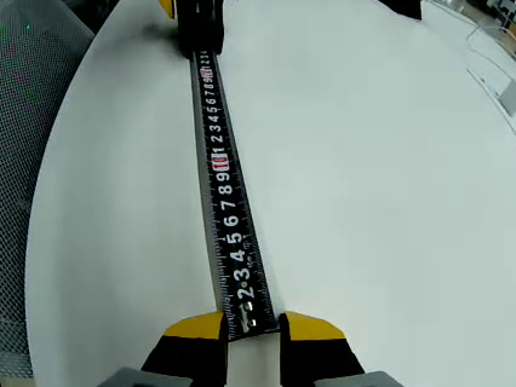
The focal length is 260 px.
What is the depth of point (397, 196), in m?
0.158
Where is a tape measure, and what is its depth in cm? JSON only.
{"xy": [242, 293], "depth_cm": 11.9}
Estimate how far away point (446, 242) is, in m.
0.141
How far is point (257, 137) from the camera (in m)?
0.181
